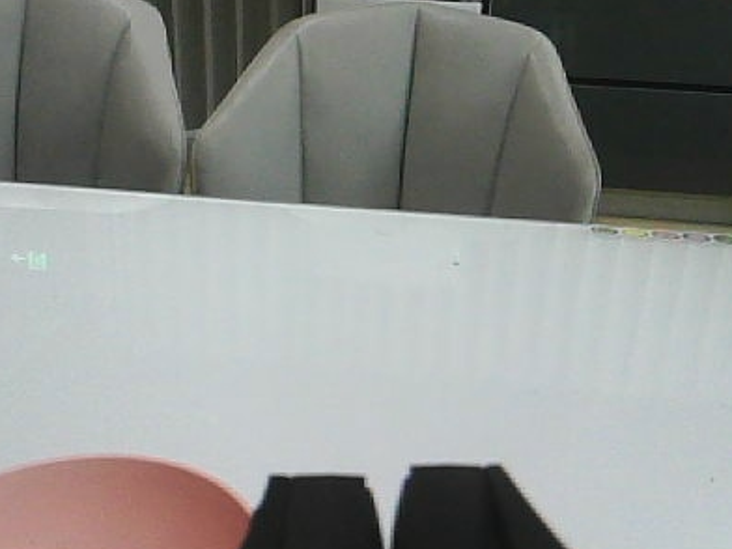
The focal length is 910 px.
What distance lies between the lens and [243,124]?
1.090 metres

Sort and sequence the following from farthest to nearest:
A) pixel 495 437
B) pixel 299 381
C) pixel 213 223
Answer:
1. pixel 213 223
2. pixel 299 381
3. pixel 495 437

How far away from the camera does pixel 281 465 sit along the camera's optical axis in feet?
1.556

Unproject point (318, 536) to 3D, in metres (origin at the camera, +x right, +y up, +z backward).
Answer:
(-0.005, -0.028, -0.098)

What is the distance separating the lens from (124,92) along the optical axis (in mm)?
1112

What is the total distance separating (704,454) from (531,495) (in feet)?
0.383

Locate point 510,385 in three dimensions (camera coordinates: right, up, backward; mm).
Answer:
(90, -69, -567)

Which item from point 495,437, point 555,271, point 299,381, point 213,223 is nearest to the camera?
point 495,437

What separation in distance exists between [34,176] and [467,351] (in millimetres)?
784

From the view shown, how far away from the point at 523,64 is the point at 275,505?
1.047 metres

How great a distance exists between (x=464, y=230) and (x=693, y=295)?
21.2cm

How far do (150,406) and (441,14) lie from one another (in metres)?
0.789

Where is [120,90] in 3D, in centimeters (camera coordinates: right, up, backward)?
(-29.7, 22.2, -111.7)

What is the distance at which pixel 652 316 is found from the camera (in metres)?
0.677

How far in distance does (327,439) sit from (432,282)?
0.240 meters

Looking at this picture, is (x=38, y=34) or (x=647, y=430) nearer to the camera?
(x=647, y=430)

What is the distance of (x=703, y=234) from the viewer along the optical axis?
851mm

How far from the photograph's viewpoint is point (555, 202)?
103.3cm

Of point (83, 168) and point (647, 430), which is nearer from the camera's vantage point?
point (647, 430)

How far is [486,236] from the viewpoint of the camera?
81.8cm

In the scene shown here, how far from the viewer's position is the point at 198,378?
558mm

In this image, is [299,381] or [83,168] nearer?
[299,381]

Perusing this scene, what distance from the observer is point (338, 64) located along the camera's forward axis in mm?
1140
